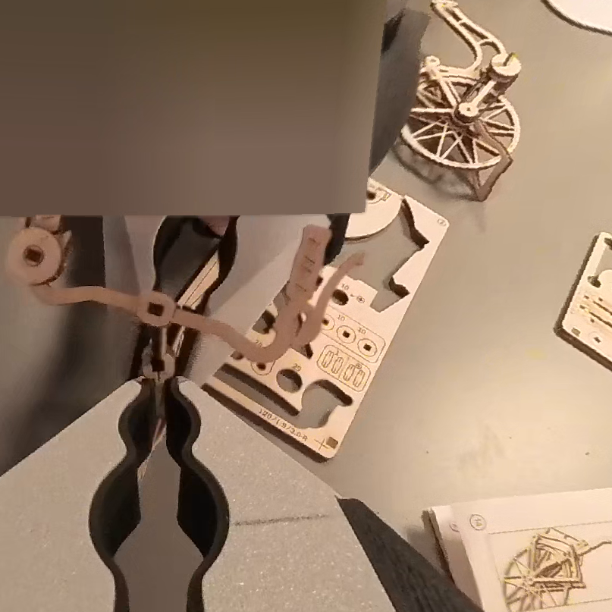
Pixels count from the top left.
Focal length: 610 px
Q: Would point (249, 419) be farther from the viewpoint than point (487, 447)? Answer yes or no.
A: No.
Q: Which one is farther, camera-wise: the half-built wheel assembly at (459, 121) or point (302, 462)?
A: half-built wheel assembly at (459, 121)
Q: How far would I have to move to get from point (302, 462) to the half-built wheel assembly at (459, 121) in a straight line in mm? Digits only.
A: 229
Q: So how far away from us is point (199, 518) in this picture in mm? Digits only.
A: 98
Q: closest to cam between point (365, 491) and point (306, 329)?
A: point (306, 329)
Q: Tell me the distance between point (365, 491) and point (306, 329). I need it in mm. Digits only.
A: 142
